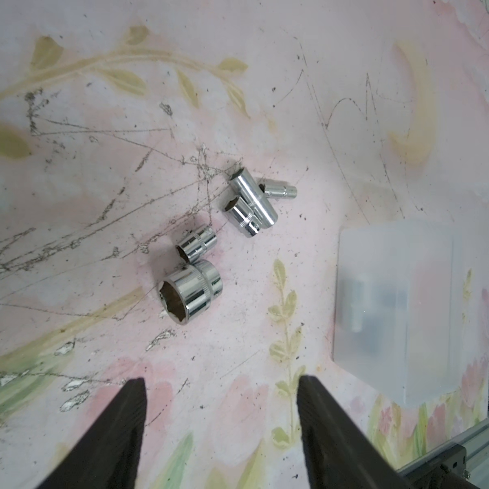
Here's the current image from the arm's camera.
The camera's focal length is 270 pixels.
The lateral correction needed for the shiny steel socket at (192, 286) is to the left.
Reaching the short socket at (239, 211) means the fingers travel 1.3 centimeters to the right, 1.4 centimeters up and 12.6 centimeters forward.
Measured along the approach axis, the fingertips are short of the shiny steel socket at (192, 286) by 7.4 centimeters.
